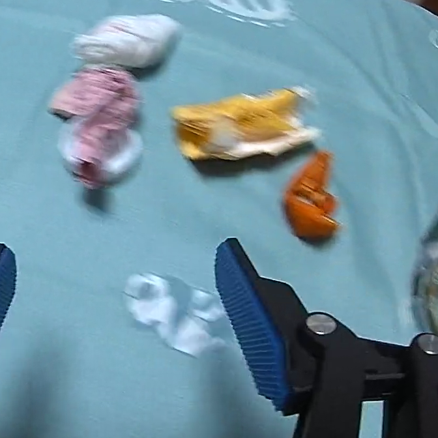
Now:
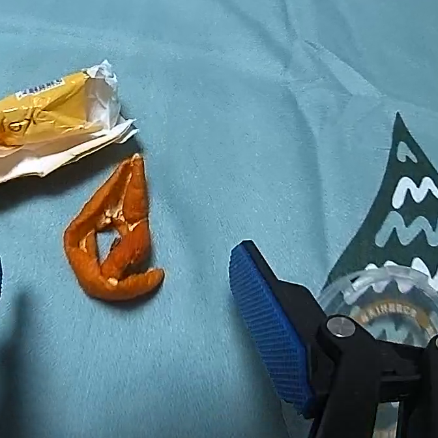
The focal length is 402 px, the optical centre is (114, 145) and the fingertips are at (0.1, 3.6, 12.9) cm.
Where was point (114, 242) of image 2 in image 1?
[313, 203]
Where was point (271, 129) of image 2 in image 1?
[386, 150]
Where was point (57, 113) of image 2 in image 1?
[276, 115]
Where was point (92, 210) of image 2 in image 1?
[295, 182]
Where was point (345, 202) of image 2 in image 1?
[427, 202]
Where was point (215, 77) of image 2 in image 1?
[350, 110]
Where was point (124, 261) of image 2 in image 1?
[321, 215]
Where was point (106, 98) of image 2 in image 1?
[300, 111]
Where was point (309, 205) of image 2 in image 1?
[409, 200]
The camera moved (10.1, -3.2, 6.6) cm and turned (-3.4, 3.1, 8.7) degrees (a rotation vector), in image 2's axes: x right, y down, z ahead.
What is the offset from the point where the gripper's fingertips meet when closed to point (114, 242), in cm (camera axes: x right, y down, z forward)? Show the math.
Same point in image 1: (313, 203)
Lens distortion: too large to triangulate
Depth ≈ 13.7 cm
Right of the camera = (x − centre x) × depth / focal length = (114 − 114) × 13.7 / 402 = 0.0 cm
Down from the camera = (y − centre y) × depth / focal length = (242 − 145) × 13.7 / 402 = 3.3 cm
Offset = (right, down, depth) − fingertips = (0.0, 3.3, 13.7) − (0.1, 3.6, 12.9) = (-0.1, -0.3, 0.8) cm
Between the fingers? maybe
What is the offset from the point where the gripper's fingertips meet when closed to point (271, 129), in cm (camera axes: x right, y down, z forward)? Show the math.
Same point in image 1: (386, 150)
Lens distortion: too large to triangulate
Depth ≈ 17.9 cm
Right of the camera ≈ 7.4 cm
Down from the camera ≈ -0.7 cm
Offset = (right, down, depth) − fingertips = (7.4, -0.7, 17.9) − (0.1, 3.6, 12.9) = (7.3, -4.3, 5.0) cm
Between the fingers? no
